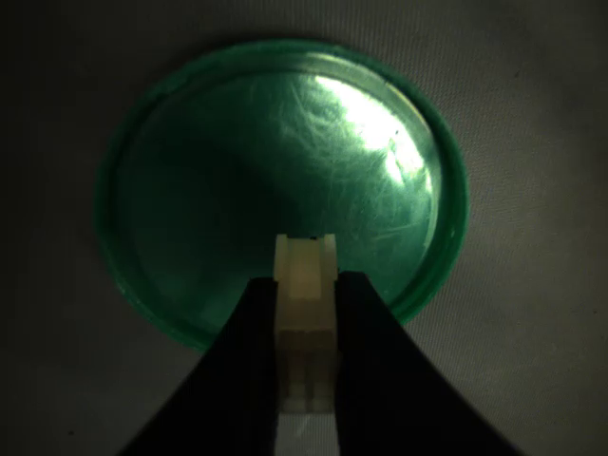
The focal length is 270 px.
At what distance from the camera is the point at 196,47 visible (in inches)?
3.72

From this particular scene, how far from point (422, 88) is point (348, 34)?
0.05 meters

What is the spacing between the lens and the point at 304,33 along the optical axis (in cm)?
10.0

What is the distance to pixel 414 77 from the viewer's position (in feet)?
0.35

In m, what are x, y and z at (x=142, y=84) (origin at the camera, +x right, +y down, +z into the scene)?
(-0.102, -0.094, 0.093)

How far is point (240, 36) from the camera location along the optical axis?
0.316 ft

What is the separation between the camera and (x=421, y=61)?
106 mm

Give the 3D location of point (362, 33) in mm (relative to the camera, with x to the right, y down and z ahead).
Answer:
(33, -120, 102)

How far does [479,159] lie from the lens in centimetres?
11.2

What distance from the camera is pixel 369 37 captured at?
0.336ft

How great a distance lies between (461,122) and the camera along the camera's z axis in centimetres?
11.0

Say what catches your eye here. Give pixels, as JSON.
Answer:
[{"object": "white terminal", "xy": [306, 313]}, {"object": "green lid", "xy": [190, 190]}]
